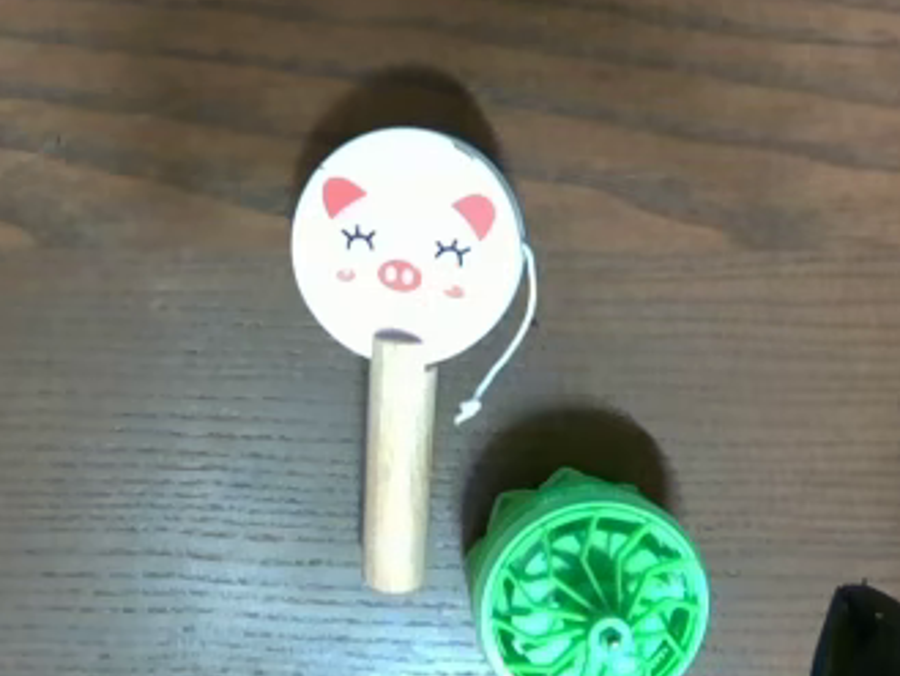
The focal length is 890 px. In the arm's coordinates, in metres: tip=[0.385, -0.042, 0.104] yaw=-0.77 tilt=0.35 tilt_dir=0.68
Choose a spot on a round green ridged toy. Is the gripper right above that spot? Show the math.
Round green ridged toy: at (586, 576)
Where the gripper would land: (353, 410)
Offset right in the image ~ 0.050 m
Offset up in the image ~ -0.030 m
Image right, in the arm's axes = (cos(yaw), sin(yaw)) = (cos(-0.77), sin(-0.77)) = (0.718, -0.696)
Image up, in the arm's axes = (-sin(yaw), cos(yaw)) = (0.696, 0.718)
Move = offset right * image right + offset up * image up = 0.050 * (0.718, -0.696) + (-0.030) * (0.696, 0.718) = (0.015, -0.056) m
Goal = tip + move = (0.385, -0.042) + (0.015, -0.056) = (0.400, -0.098) m
Length of the move = sqrt(0.015**2 + (-0.056)**2) = 0.058 m
Lined up (within 0.02 m)? 0.058 >= 0.02, so no
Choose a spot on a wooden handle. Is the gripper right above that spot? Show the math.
Wooden handle: at (406, 384)
Where the gripper would land: (353, 410)
Offset right in the image ~ 0.011 m
Offset up in the image ~ 0.010 m
Image right, in the arm's axes = (cos(yaw), sin(yaw)) = (cos(-0.77), sin(-0.77)) = (0.718, -0.696)
Image up, in the arm's axes = (-sin(yaw), cos(yaw)) = (0.696, 0.718)
Move = offset right * image right + offset up * image up = 0.011 * (0.718, -0.696) + 0.010 * (0.696, 0.718) = (0.015, 0.000) m
Goal = tip + move = (0.385, -0.042) + (0.015, 0.000) = (0.400, -0.042) m
Length of the move = sqrt(0.015**2 + 0.000**2) = 0.015 m
Lined up (within 0.02 m)? 0.015 < 0.02, so yes
